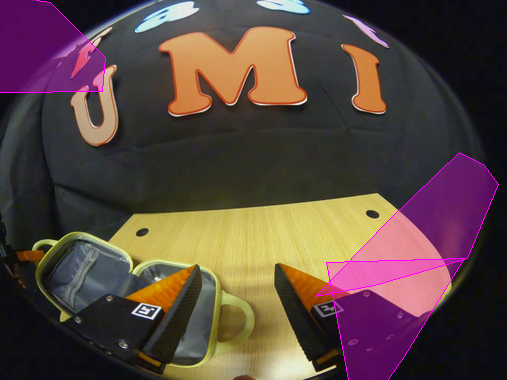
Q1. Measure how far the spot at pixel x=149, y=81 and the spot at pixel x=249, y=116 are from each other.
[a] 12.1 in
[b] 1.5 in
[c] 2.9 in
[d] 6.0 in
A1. a

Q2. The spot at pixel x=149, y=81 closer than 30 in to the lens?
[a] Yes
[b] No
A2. a

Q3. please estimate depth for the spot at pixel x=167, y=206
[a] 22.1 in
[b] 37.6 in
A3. a

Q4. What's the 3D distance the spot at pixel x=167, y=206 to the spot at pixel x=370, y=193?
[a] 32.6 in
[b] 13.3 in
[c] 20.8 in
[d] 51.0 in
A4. a

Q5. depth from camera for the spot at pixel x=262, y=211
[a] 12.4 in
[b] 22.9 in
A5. b

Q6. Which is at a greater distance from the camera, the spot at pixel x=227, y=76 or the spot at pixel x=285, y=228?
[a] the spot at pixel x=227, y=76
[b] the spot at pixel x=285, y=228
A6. b

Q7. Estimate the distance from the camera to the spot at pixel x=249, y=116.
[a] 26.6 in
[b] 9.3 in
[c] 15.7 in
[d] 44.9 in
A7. c

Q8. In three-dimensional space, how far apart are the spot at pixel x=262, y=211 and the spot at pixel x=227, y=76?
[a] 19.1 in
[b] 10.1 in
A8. a

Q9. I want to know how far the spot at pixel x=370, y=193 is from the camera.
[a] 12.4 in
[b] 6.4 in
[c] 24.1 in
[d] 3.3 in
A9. c

